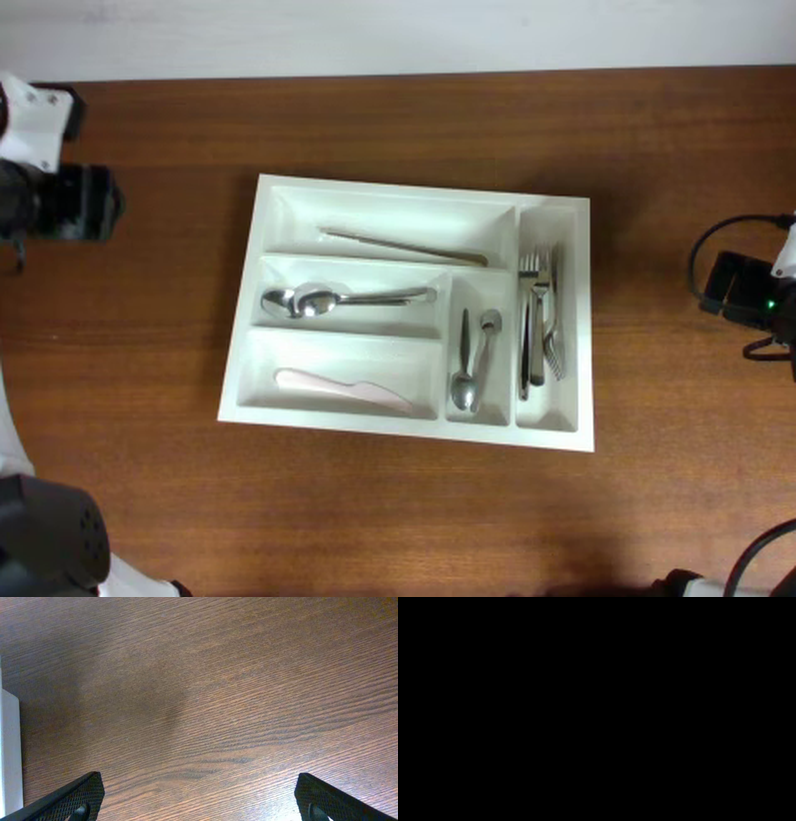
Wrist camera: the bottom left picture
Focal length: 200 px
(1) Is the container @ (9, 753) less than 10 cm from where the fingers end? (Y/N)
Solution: N.
